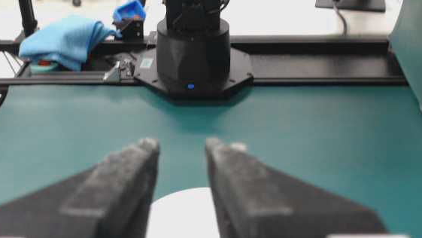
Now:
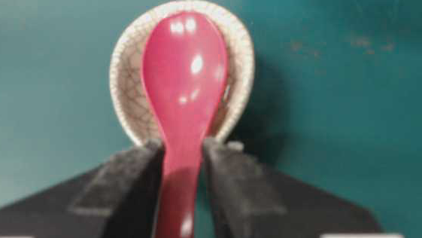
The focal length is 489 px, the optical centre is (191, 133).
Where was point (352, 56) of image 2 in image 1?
out of view
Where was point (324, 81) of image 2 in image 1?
out of view
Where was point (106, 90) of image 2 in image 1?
out of view
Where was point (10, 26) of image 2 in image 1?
out of view
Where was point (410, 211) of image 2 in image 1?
out of view
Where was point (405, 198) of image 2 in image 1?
out of view
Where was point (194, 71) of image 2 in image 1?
out of view
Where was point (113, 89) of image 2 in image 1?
out of view
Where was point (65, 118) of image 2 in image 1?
out of view
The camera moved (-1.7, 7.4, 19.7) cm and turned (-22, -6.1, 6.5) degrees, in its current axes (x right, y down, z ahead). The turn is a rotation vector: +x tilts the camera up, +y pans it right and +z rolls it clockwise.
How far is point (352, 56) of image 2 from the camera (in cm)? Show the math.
In image 1: out of view, so can't triangulate
Estimated depth ≈ 23.7 cm
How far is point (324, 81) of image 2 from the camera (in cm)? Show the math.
In image 1: out of view, so can't triangulate
Estimated depth ≈ 23.1 cm
